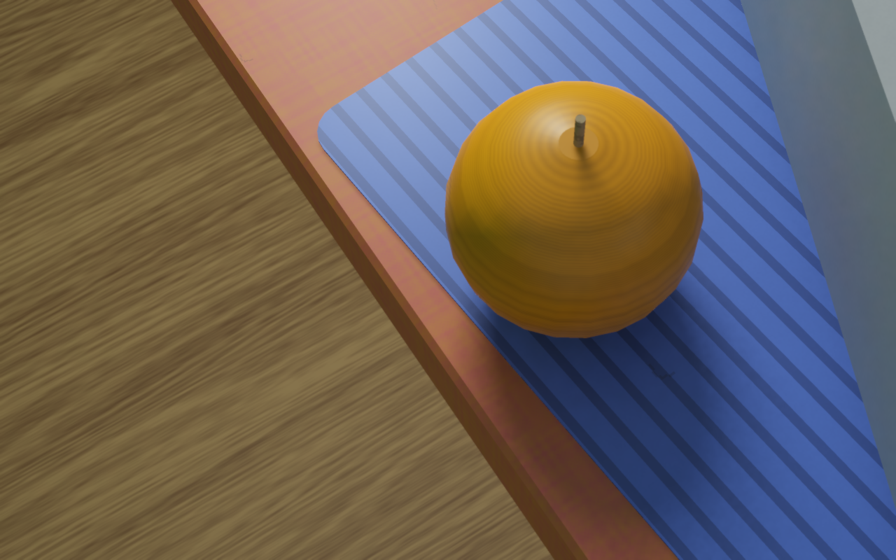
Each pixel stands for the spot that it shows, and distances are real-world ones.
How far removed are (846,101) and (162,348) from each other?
3.295 feet

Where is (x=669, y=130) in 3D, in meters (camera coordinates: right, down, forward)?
(0.056, -0.038, 0.328)

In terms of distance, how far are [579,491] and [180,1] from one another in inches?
8.59

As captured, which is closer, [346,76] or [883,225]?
[883,225]

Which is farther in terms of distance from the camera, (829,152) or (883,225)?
(829,152)

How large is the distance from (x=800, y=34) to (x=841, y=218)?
5.3 centimetres

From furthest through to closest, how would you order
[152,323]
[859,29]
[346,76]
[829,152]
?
[152,323] → [346,76] → [829,152] → [859,29]

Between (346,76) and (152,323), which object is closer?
(346,76)

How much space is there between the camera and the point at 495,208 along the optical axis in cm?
31.7

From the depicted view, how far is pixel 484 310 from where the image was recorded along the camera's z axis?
0.364 meters

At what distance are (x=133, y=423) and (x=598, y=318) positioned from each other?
962mm

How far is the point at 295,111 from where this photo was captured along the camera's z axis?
400 millimetres

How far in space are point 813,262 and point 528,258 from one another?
0.324ft

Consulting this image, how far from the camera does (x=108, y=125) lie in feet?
4.534

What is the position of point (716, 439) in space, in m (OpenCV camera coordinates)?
(0.071, 0.042, 0.344)

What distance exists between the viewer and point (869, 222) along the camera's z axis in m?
0.324

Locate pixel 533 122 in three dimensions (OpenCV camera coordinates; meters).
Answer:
(0.021, -0.039, 0.321)

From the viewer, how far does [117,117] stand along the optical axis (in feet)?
4.549

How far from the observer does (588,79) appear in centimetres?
40.1

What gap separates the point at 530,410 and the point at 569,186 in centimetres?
7.0

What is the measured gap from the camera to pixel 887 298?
1.047 ft

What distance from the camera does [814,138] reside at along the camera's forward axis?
35.8 cm

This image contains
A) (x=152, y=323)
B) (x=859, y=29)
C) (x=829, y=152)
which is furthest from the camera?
(x=152, y=323)
